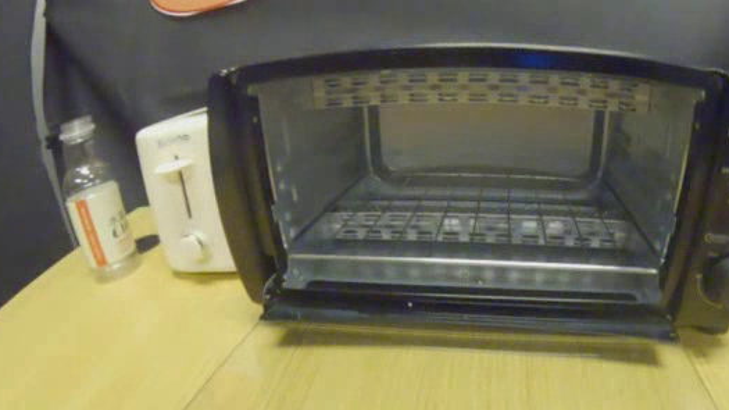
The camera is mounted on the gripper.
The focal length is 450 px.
Prompt: What's the z-distance of the oven at 503,189 from the camera in centimetres? Round it.
Response: 42

Prompt: What's the z-distance of the surface at 292,193 from the camera in centimetres? Round it.
Response: 31

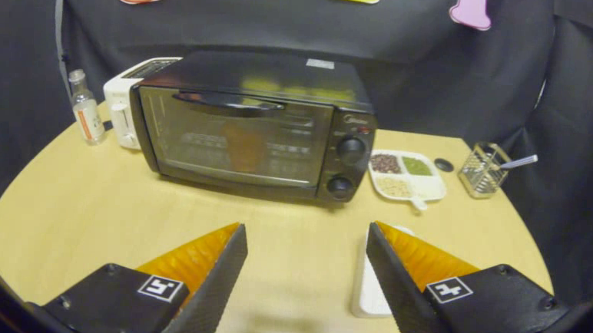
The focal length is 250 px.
Prompt: What's the z-distance of the white flat dish at 367,293 from the camera in centimetres? Round it.
Response: 26

Prompt: What's the z-distance of the surface at 496,185 from the camera in centimetres? Round it.
Response: 40

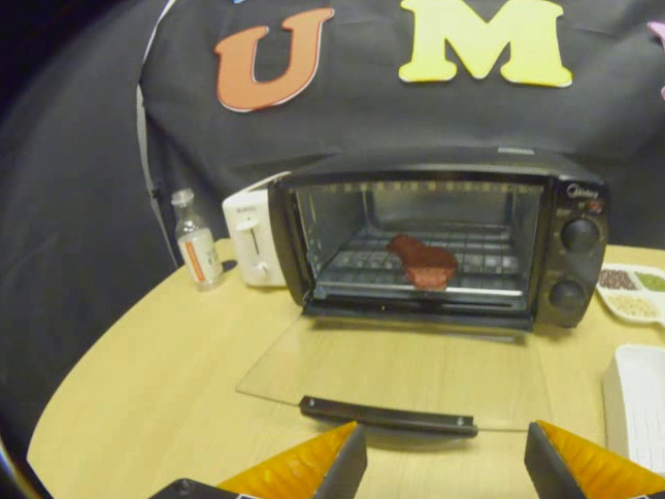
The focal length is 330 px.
Prompt: What's the z-distance of the toaster oven at 441,238 from the camera in centimetres? Round it.
Response: 49

Prompt: What's the z-distance of the surface at 430,274 from the camera in centimetres? Round it.
Response: 35

